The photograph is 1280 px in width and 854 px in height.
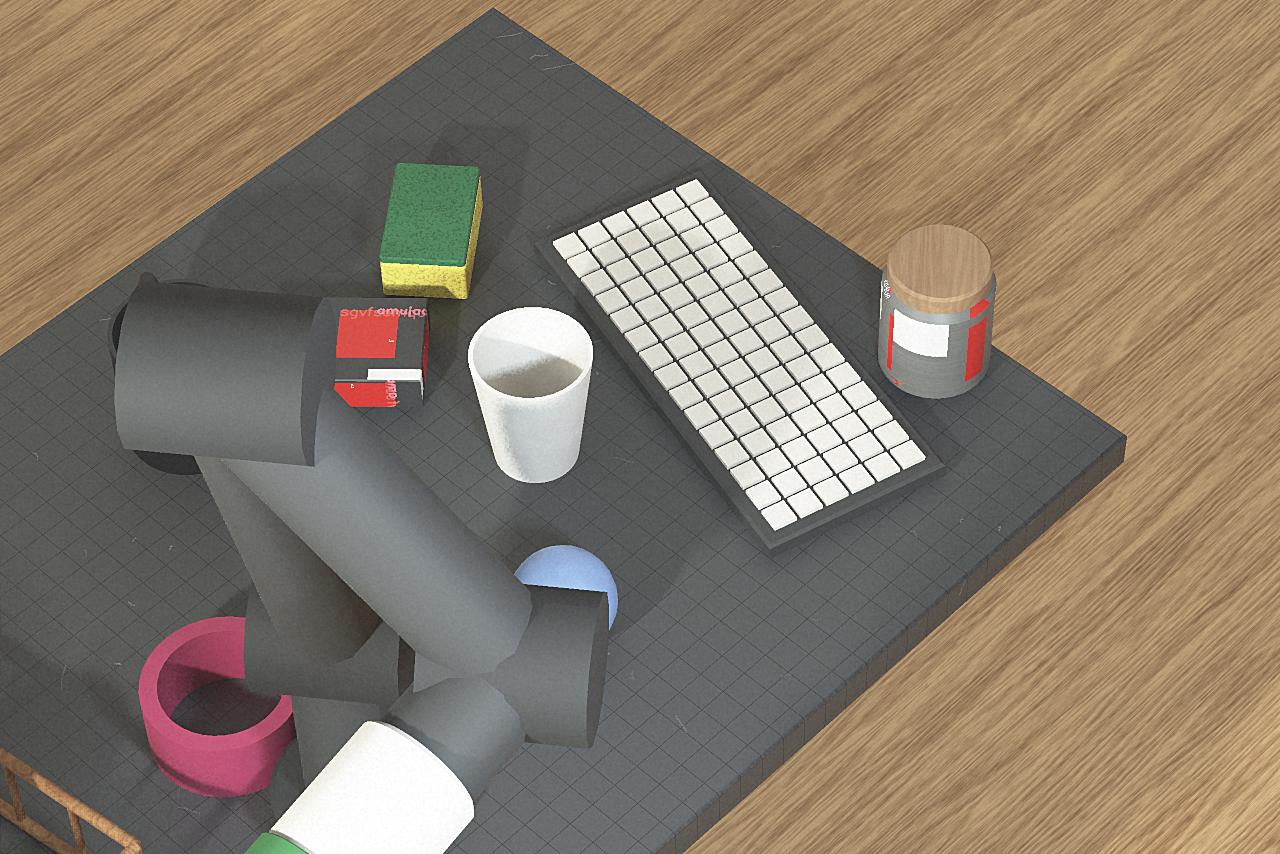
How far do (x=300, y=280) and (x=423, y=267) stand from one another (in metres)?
0.092

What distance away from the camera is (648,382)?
7.431 feet

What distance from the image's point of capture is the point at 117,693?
2.133m

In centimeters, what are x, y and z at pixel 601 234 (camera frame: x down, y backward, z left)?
(-12.8, -234.5, 2.6)

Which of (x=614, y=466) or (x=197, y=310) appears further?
(x=614, y=466)

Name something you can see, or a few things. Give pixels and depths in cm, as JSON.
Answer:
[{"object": "jar", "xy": [937, 311], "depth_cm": 220.3}, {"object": "sponge", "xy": [431, 231], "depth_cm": 232.0}]

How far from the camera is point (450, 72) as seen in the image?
2470 mm

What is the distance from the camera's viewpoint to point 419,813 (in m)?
1.667

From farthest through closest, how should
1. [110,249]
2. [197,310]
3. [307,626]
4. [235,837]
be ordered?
[110,249] > [235,837] > [307,626] > [197,310]

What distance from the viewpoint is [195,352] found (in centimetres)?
156.7

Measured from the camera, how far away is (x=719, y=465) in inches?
87.40

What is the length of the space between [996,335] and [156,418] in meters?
1.713

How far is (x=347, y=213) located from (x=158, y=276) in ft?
0.444

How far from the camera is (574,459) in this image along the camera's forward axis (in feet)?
7.333

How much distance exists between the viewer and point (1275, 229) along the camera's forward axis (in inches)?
129.02

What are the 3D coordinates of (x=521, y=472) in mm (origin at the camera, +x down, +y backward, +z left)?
(29, -2223, 75)

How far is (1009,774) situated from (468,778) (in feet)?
4.168

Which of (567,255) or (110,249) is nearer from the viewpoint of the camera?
(567,255)
